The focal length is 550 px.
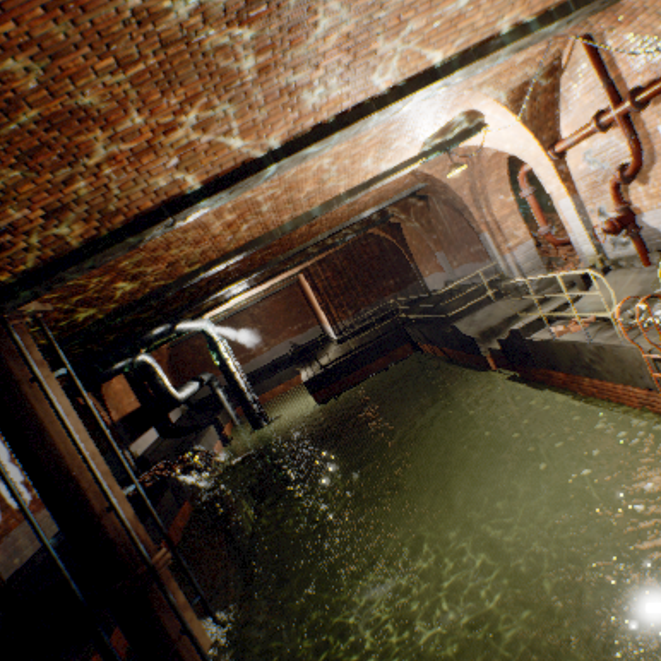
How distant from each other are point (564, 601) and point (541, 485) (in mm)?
4051

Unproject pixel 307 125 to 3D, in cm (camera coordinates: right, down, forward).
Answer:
(-23, -214, 582)

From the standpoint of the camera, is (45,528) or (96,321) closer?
(96,321)

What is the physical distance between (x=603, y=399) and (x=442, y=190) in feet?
28.6

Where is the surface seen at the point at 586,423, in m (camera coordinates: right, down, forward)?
(5.21, 1.90, 10.93)

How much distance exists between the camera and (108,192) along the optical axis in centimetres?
518

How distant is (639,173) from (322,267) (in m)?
17.4

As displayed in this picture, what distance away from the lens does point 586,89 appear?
969 centimetres

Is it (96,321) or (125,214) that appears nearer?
(125,214)

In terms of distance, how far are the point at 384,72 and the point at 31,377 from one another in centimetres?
627

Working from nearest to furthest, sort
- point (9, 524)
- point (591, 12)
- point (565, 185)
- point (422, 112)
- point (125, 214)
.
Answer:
point (125, 214)
point (591, 12)
point (422, 112)
point (565, 185)
point (9, 524)

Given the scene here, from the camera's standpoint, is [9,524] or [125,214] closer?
[125,214]

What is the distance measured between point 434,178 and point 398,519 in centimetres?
1160

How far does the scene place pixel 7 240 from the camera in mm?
5093

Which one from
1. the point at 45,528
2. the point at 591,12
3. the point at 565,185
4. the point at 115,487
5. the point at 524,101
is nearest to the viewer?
the point at 591,12

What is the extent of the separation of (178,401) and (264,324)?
49.6 ft

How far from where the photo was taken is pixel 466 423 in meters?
21.4

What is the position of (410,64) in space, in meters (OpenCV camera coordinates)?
(0.83, -2.75, 5.71)

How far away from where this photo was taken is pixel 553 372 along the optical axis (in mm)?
11207

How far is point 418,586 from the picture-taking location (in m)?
14.7

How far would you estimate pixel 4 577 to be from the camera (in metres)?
11.4

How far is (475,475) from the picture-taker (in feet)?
60.0

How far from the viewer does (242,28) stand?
400 cm
